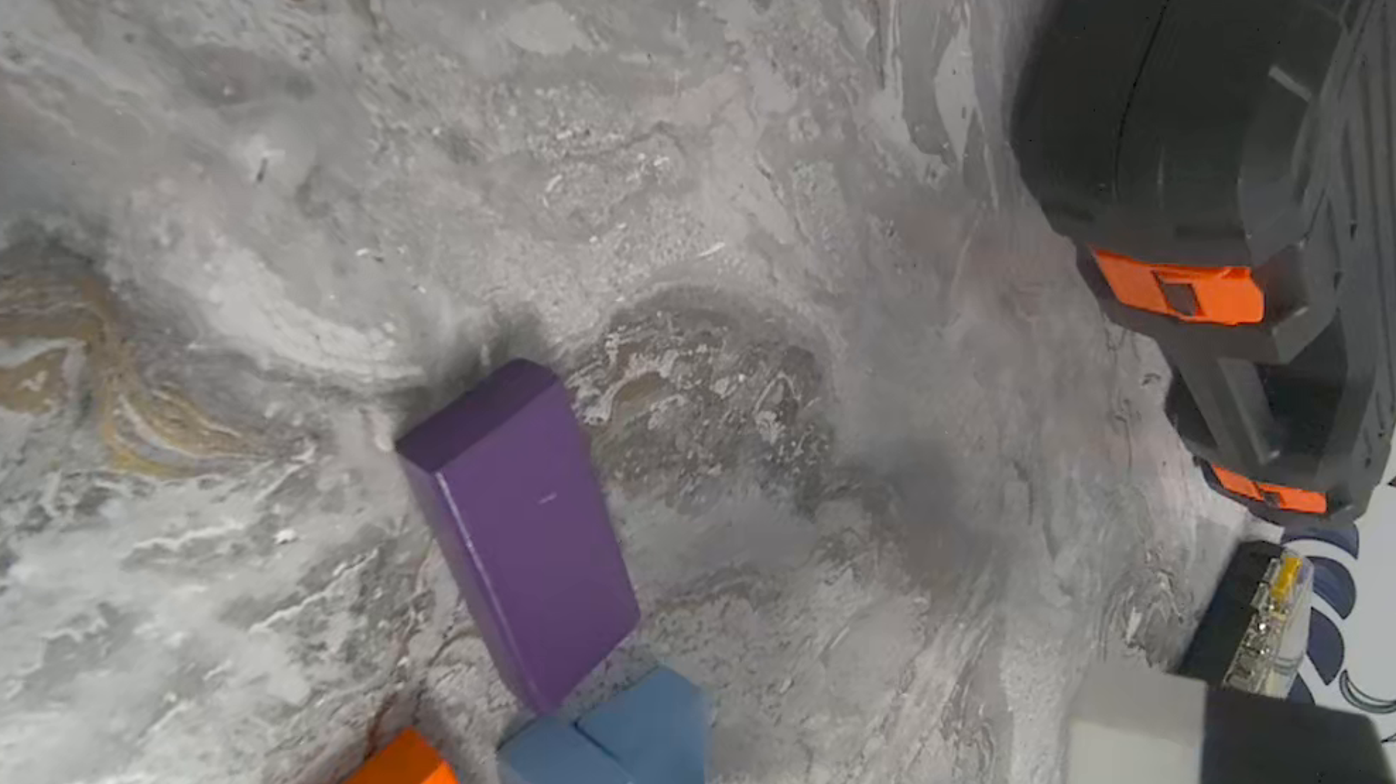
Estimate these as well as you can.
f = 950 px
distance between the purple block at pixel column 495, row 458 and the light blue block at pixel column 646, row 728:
84 millimeters.
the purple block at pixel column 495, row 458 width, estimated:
31 millimeters.
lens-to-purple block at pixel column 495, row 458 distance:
165 millimeters.
